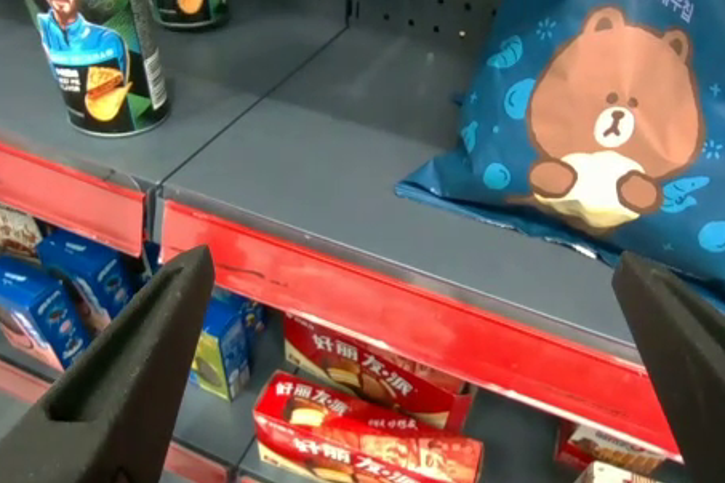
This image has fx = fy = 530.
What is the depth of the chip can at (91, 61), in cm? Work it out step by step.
Physical size ≈ 6.2 cm
Edges: (52, 69), (157, 48)
Size in pixels = √((157 − 52)² + (69 − 48)²) = 107 px
Depth = focal length × physical size ÷ size in pixels = 530 × 6.2 ÷ 107 = 30.7 cm
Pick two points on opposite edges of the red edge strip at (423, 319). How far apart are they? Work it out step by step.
Physical size ≈ 3.8 cm
Edges: (411, 357), (433, 293)
Size in pixels = √((433 − 411)² + (357 − 293)²) = 68 px
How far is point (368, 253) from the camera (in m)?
0.284
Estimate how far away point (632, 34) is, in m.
0.234
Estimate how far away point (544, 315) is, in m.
0.260
